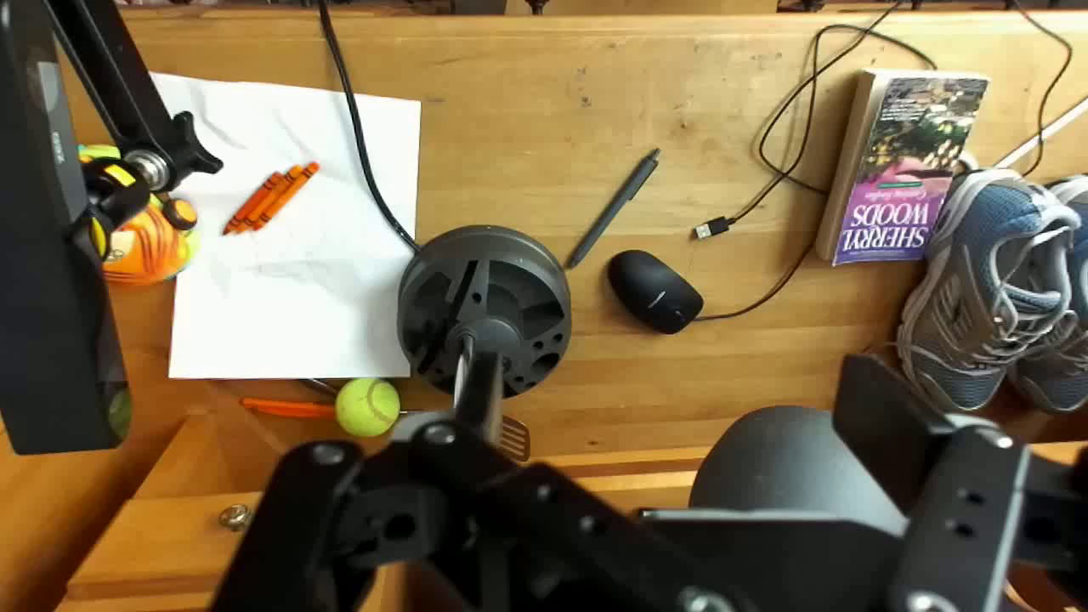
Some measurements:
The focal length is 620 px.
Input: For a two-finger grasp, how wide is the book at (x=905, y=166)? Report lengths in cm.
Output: 10.2
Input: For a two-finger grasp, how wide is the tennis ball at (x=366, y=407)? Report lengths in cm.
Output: 6.4
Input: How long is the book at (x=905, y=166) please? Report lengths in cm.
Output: 17.2
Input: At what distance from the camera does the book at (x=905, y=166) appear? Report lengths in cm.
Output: 55.1
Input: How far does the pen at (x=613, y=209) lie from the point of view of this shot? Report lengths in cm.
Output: 58.9
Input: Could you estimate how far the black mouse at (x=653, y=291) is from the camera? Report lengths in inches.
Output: 23.9
